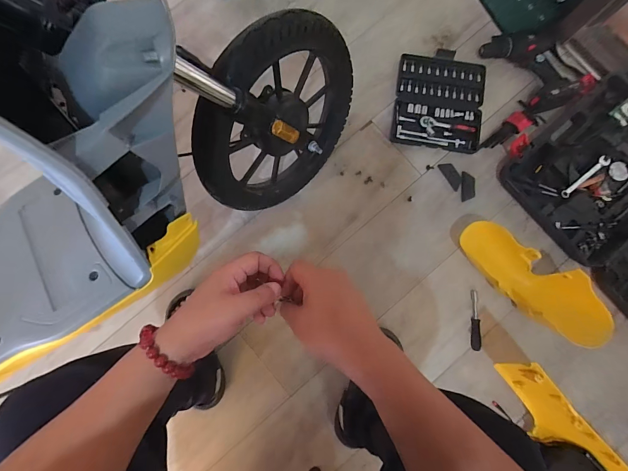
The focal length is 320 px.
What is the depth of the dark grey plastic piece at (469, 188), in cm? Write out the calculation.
Edges: (464, 171), (465, 201)
Real size across the view ≈ 7.8 cm
Size in the image = sqrt((465 - 464)^2 + (201 - 171)^2) = 30 px
Depth = focal length * real size / size in the image = 320 * 7.8 / 30 = 83.2 cm
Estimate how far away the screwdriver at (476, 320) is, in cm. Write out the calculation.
Edges: (476, 291), (476, 351)
Real size across the view ≈ 15.2 cm
Size in the image = 351 - 291 = 60 px
Depth = focal length * real size / size in the image = 320 * 15.2 / 60 = 81.1 cm
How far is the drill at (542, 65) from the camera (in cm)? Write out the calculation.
Edges: (501, 34), (560, 106)
Real size across the view ≈ 24.5 cm
Size in the image = sqrt((560 - 501)^2 + (106 - 34)^2) = 93 px
Depth = focal length * real size / size in the image = 320 * 24.5 / 93 = 84.3 cm
